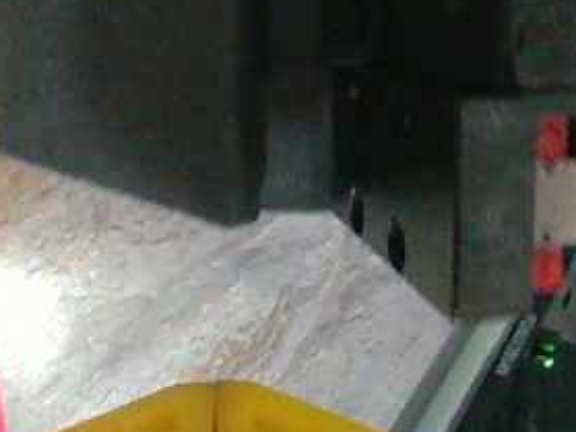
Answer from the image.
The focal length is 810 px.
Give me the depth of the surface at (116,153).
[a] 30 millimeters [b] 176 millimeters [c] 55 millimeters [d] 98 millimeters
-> [d]
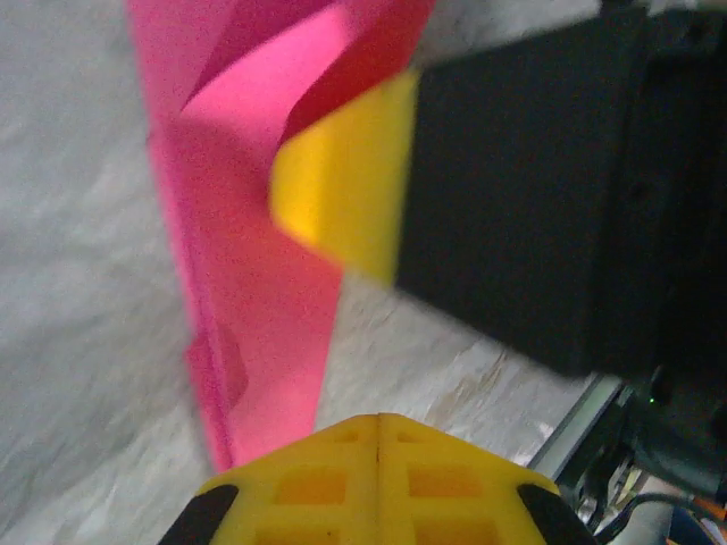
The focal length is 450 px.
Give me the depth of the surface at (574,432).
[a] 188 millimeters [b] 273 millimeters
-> [b]
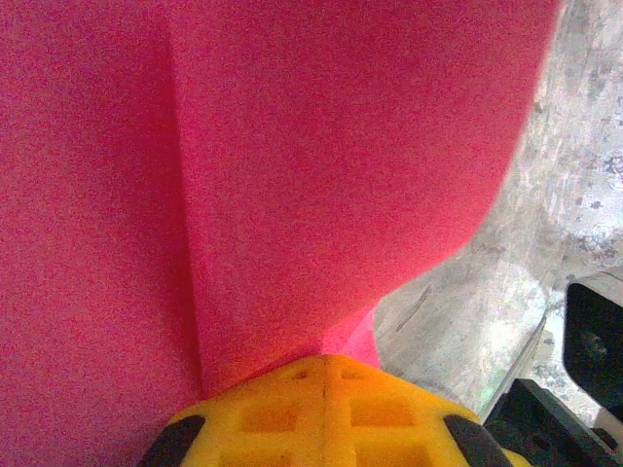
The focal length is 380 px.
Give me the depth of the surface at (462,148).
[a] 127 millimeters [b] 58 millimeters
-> [a]
